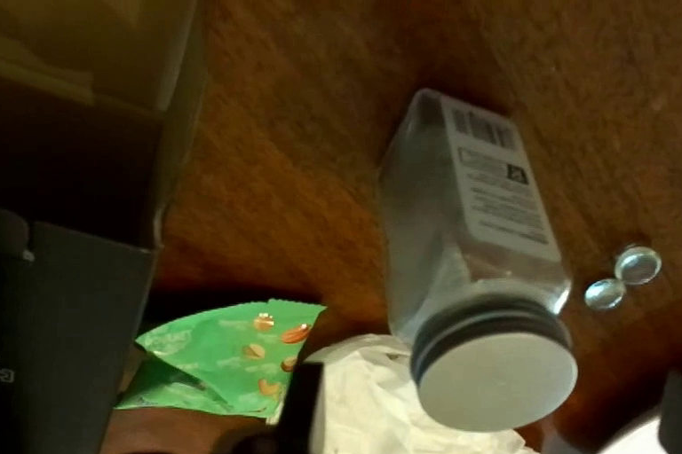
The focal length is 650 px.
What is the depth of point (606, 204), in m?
0.27
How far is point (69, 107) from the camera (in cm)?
21.9
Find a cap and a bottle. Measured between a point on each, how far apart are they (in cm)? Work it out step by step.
Cap: at (492, 358), depth ≈ 16.4 cm
Bottle: at (476, 272), depth ≈ 17.0 cm
Difference in the image plane ≈ 2.2 cm
Depth difference = 17.0 - 16.4 = 0.6 cm
Straight-line distance = sqrt(difference in the image plane^2 + depth difference^2) = sqrt(2.2^2 + 0.6^2) = 2.3 cm
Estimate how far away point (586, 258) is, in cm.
29.2
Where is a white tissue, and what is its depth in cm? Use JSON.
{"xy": [382, 434], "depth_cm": 34.6}
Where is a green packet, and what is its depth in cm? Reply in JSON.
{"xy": [216, 370], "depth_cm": 29.7}
